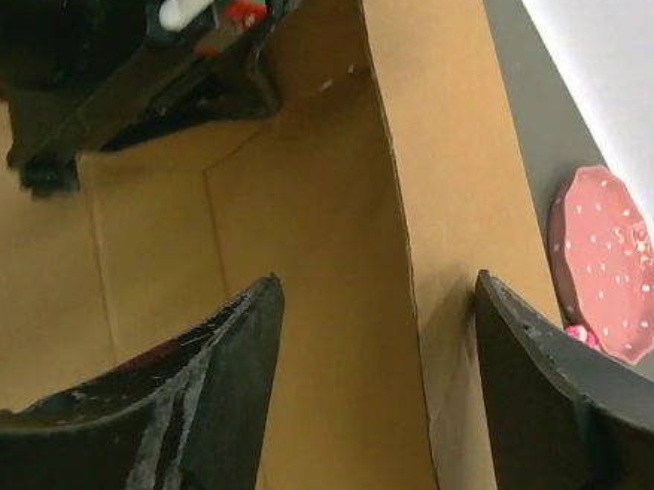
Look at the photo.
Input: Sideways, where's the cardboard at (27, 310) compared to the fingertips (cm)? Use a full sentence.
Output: Measured sideways from the fingers, the position of the cardboard at (27, 310) is 14.3 centimetres to the left.
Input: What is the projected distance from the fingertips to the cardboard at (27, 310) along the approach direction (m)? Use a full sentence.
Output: The axial distance from the jaws to the cardboard at (27, 310) is 0.039 metres.
